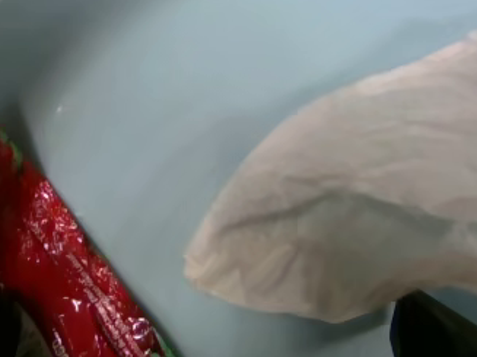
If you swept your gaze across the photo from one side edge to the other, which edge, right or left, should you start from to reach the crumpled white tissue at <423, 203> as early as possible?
right
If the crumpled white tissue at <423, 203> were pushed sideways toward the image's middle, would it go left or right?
left
